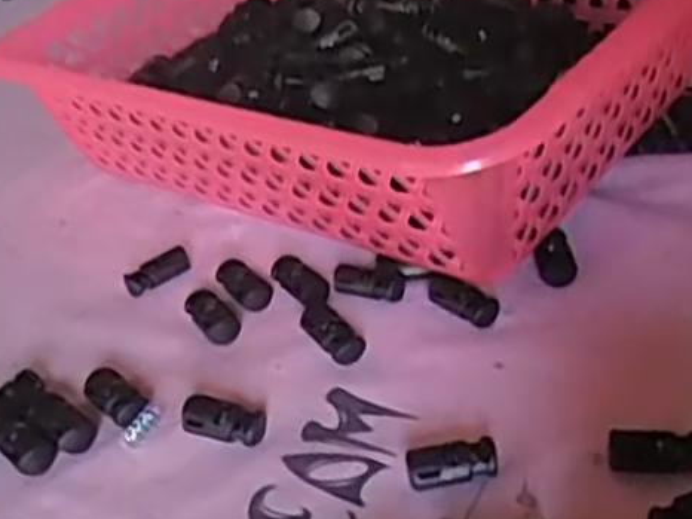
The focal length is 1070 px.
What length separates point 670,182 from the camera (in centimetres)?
43.5

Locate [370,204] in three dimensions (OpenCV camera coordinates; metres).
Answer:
(0.009, -0.020, 0.385)

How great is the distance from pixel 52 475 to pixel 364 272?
134 millimetres

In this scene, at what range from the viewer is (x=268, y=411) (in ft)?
1.198

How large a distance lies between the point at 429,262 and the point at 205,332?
0.289 ft

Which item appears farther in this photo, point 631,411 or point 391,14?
point 391,14

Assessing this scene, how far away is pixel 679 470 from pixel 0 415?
22.5 centimetres

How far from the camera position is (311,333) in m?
0.392

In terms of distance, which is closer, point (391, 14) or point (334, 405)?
point (334, 405)

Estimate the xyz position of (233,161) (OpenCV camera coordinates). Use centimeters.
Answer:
(-4.5, -3.9, 42.6)

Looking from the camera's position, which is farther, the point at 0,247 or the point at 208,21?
the point at 208,21

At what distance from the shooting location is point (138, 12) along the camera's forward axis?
547 mm

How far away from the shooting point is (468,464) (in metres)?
0.327

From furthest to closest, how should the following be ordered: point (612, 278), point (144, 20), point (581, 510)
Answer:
point (144, 20) > point (612, 278) > point (581, 510)

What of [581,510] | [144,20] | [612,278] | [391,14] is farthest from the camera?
[144,20]

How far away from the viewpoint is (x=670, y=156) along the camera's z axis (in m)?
0.444

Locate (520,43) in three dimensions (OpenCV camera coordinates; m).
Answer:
(0.074, -0.091, 0.448)

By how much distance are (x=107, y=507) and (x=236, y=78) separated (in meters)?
0.186

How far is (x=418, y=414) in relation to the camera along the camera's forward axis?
1.166 feet

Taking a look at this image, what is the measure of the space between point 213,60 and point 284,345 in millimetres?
137

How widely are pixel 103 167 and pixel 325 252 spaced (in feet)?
0.454

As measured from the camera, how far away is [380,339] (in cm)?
38.8

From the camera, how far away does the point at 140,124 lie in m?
0.452
